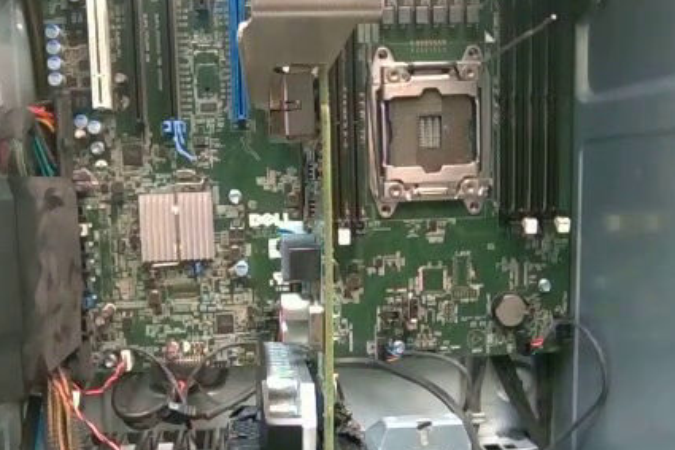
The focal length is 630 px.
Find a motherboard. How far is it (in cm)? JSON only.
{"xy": [448, 96], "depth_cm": 38.1}
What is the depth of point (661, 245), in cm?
31.0
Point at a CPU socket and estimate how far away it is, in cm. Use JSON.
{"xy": [431, 128], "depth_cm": 38.3}
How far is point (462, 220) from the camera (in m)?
0.392
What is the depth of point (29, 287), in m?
0.285
